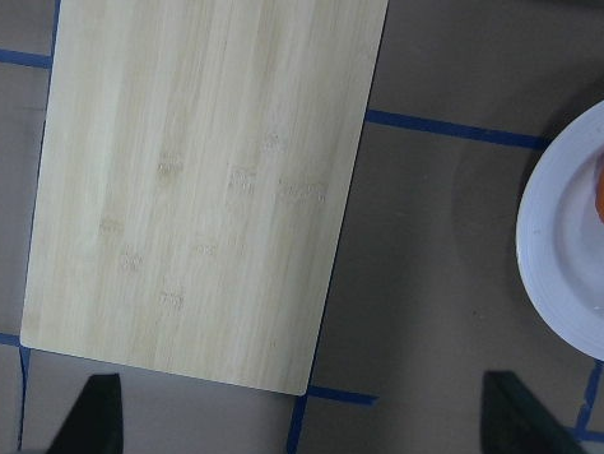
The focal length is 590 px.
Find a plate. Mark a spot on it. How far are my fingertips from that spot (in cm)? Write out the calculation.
Where the fingertips would meet: at (296, 387), depth ≈ 16.0 cm
Plate: at (588, 278), depth ≈ 47.1 cm
Forward = object depth − fingertip depth = 47.1 − 16.0 = 31.1 cm
Right of the fingertips ≈ 25.7 cm
Down from the fingertips ≈ 2.5 cm
Straight-line distance = √(forward² + right² + down²) = √(31.1² + 25.7² + 2.5²) = 40.4 cm
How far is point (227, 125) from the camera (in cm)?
45.8
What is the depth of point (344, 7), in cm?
44.2
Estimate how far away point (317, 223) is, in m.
0.47
